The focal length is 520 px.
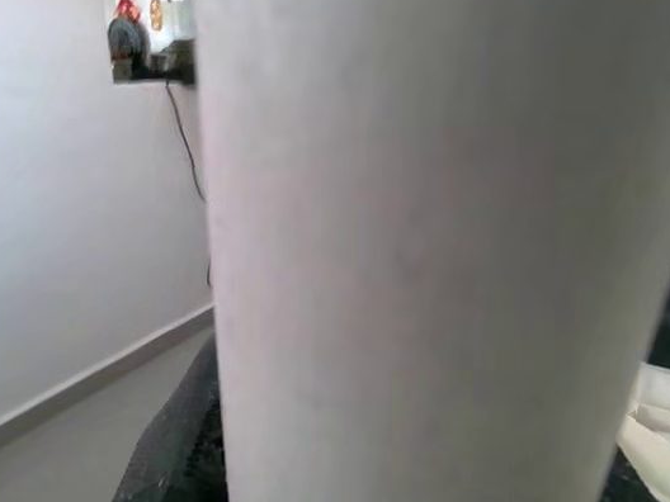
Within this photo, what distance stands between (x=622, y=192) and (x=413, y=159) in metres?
0.019

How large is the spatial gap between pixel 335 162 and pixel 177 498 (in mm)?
42

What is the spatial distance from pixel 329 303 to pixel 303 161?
1.4 centimetres

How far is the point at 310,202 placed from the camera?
48 millimetres

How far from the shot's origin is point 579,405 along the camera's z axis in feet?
0.182

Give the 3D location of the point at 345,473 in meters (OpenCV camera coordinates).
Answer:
(0.001, 0.025, 0.056)

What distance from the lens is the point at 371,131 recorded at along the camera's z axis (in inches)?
1.76

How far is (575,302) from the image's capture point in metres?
0.050

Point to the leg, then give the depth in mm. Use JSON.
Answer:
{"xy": [414, 283], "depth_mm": 49}

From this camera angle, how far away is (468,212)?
0.152 ft

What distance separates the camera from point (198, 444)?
6.3 cm

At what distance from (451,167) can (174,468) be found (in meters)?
0.047

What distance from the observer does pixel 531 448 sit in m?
0.056

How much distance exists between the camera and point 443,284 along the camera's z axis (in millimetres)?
49

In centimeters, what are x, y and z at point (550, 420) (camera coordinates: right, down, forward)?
(2.3, 1.8, 5.5)
